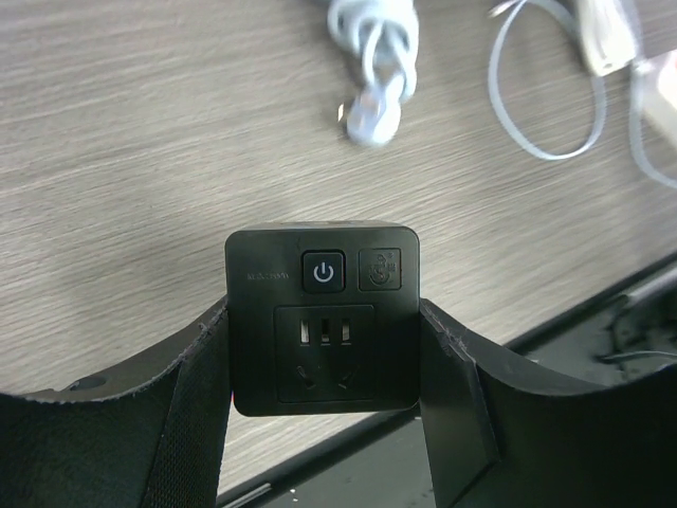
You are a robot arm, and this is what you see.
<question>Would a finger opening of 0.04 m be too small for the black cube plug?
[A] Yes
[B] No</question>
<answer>A</answer>
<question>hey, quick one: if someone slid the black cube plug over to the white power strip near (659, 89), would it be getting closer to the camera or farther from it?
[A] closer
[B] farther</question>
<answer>B</answer>
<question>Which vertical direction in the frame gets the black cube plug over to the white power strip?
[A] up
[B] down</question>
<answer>A</answer>
